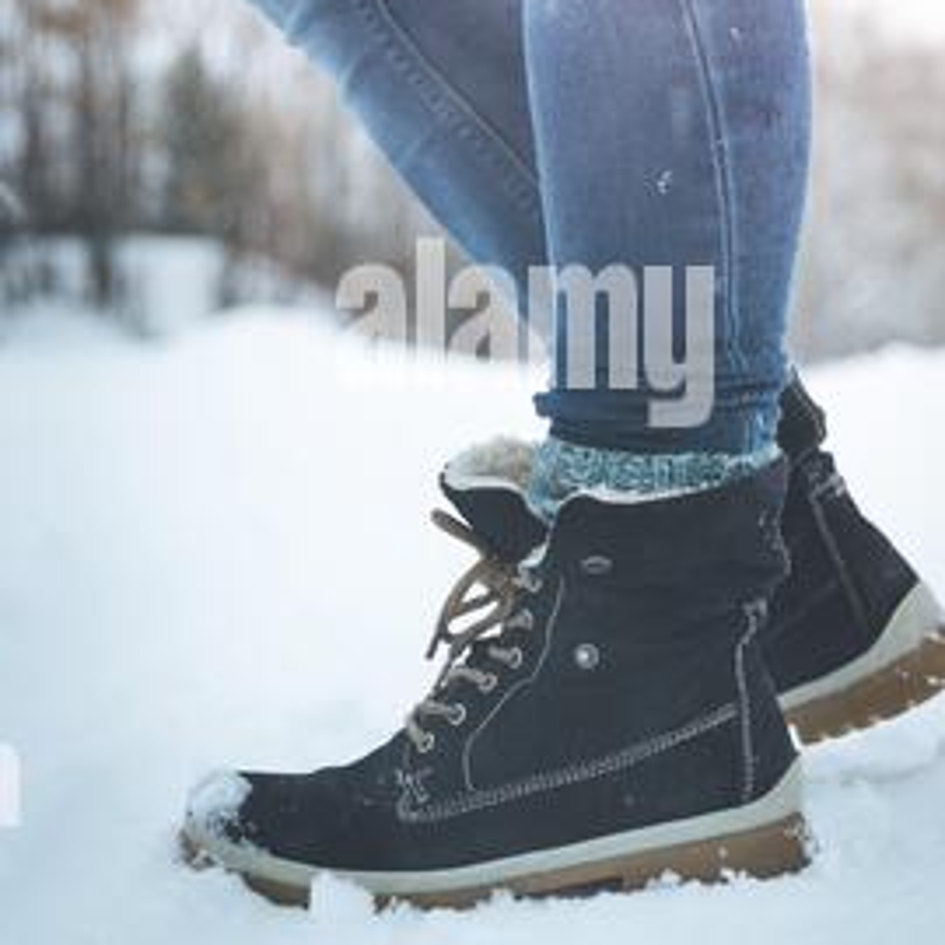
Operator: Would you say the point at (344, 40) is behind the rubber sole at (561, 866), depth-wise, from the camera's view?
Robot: yes
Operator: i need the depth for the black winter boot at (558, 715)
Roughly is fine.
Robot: 105 cm
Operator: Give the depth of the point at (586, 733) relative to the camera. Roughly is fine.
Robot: 105 cm
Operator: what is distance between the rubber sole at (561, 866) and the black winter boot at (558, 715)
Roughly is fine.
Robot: 7 cm
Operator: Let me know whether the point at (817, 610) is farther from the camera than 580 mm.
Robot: yes
